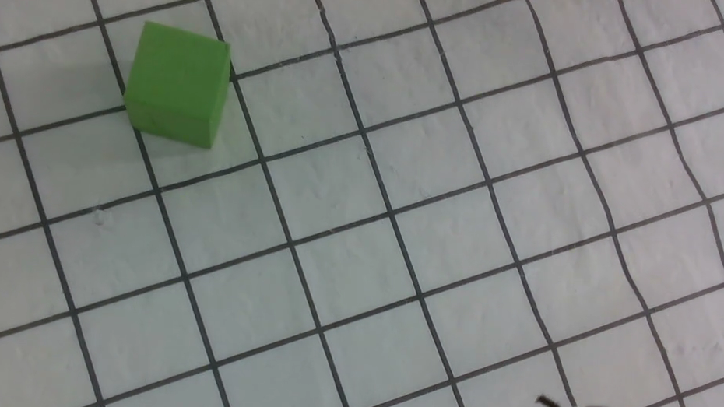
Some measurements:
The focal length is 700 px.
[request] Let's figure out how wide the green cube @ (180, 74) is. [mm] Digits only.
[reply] 38
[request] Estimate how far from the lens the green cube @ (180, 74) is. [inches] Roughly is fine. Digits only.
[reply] 11
